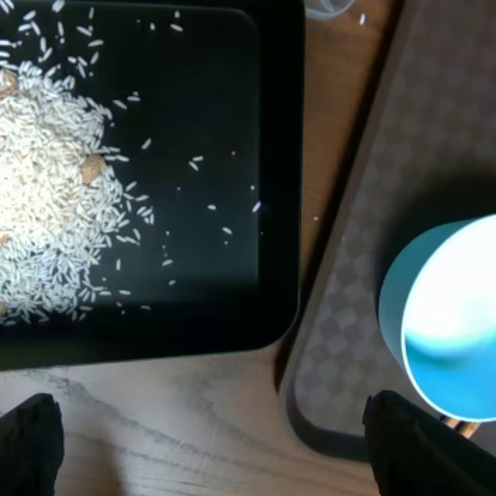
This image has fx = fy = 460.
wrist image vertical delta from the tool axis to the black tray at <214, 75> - up 5 cm
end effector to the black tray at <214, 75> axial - 19 cm
